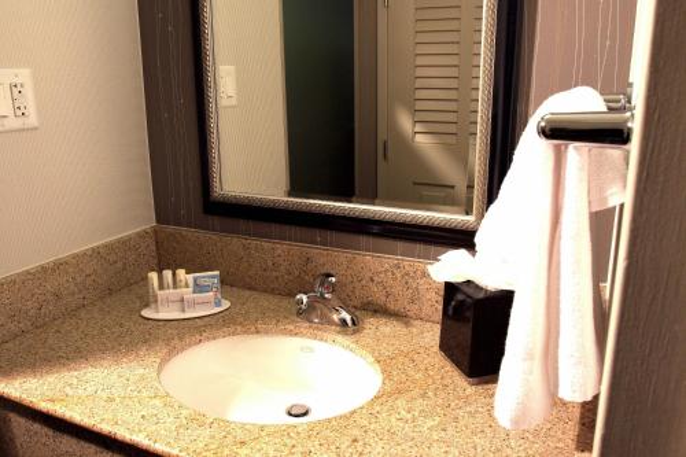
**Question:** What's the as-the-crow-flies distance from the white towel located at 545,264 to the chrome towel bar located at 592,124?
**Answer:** The chrome towel bar located at 592,124 lies at a distance from the white towel located at 545,264 of about 22.2 centimeters.

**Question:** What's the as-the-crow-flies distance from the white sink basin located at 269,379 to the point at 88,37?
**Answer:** The point at 88,37 lies at a distance from the white sink basin located at 269,379 of about 72.4 centimeters.

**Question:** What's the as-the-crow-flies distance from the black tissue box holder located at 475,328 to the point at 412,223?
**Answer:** The point at 412,223 lies at a distance from the black tissue box holder located at 475,328 of about 28.4 centimeters.

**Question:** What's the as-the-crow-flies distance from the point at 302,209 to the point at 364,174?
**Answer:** The point at 364,174 lies at a distance from the point at 302,209 of about 15.2 centimeters.

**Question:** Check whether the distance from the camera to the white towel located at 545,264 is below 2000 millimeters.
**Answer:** Yes.

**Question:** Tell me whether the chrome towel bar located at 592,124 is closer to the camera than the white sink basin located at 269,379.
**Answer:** Yes.

